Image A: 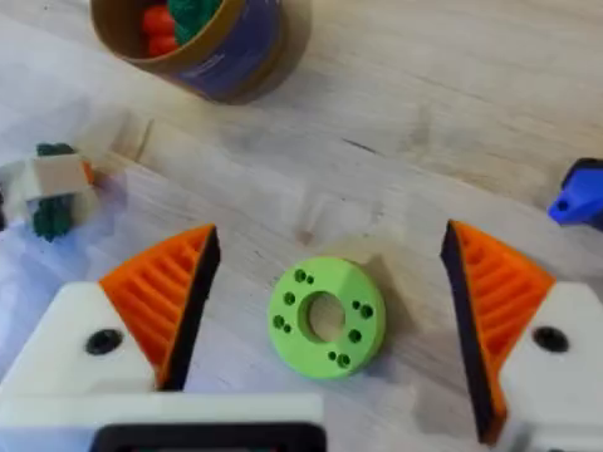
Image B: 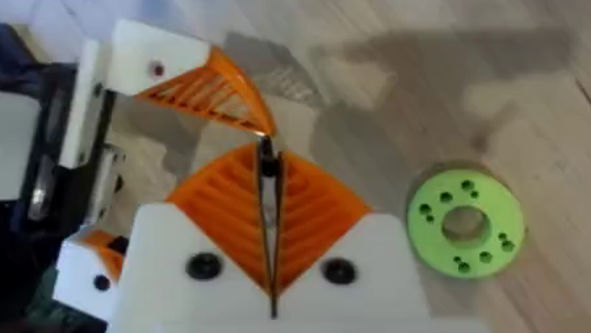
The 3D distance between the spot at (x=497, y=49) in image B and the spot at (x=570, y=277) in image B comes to 8 inches.
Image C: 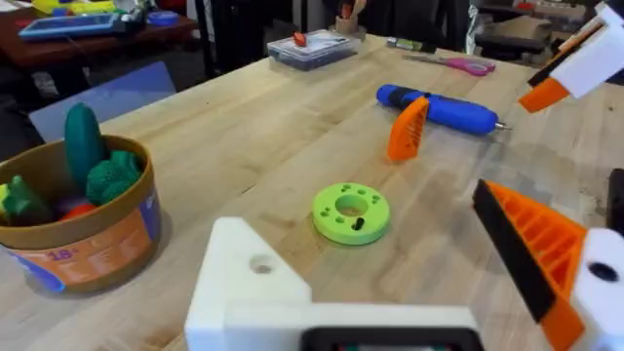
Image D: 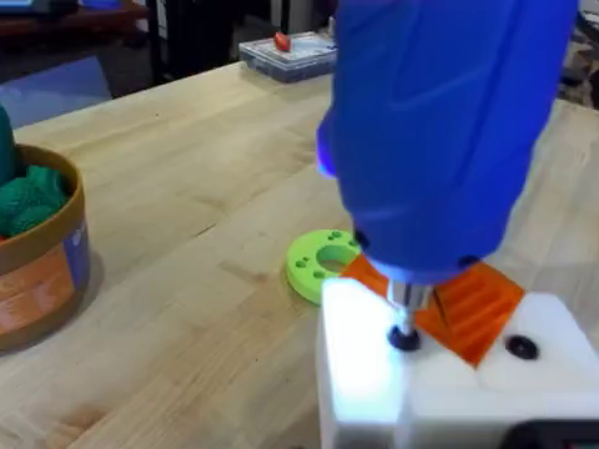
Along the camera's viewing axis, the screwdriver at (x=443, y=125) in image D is 3 inches out.
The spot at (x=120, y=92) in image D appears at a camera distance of 107 inches.
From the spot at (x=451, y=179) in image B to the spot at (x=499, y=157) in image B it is 2 inches.
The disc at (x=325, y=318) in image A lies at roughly 14 inches from the camera.
